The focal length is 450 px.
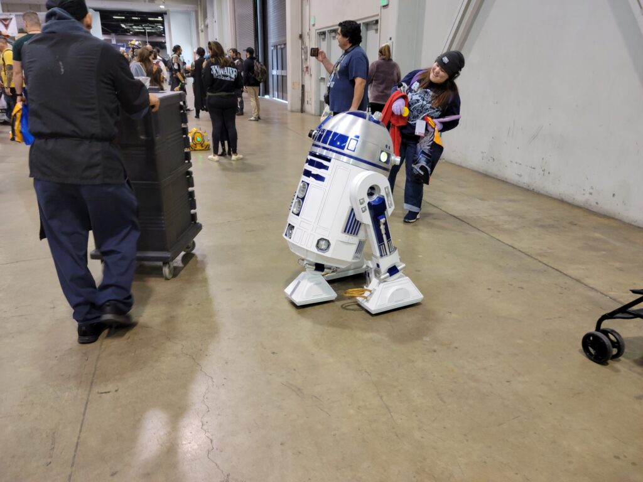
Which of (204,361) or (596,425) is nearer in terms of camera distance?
(596,425)

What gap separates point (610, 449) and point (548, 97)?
4.19 m

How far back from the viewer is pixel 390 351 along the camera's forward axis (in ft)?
7.27

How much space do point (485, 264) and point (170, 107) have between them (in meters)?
2.39

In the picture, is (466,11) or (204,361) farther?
(466,11)

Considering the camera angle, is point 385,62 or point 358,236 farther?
point 385,62

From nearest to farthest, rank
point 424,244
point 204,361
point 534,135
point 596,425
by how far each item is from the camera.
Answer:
point 596,425, point 204,361, point 424,244, point 534,135

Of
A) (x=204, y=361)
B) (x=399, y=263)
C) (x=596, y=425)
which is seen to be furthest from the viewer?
(x=399, y=263)

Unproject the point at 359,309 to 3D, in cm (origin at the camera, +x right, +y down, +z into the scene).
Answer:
(22, 40, 260)

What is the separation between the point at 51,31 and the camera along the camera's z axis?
76.3 inches

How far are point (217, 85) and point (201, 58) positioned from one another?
2847mm

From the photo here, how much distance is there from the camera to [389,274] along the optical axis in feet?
8.39

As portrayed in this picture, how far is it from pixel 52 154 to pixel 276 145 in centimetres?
588

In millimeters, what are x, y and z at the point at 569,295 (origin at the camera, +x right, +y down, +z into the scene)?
(1536, 337, 2793)

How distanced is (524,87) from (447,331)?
3.93 meters

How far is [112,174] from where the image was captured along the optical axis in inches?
82.0

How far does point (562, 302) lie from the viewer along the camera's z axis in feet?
8.87

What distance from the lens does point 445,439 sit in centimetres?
168

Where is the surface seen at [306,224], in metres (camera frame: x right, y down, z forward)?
(-0.08, -0.08, 2.39)

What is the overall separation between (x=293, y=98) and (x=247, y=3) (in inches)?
344

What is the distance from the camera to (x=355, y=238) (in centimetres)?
245

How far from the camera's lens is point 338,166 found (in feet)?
7.58

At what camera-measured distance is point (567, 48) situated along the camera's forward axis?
4578 mm
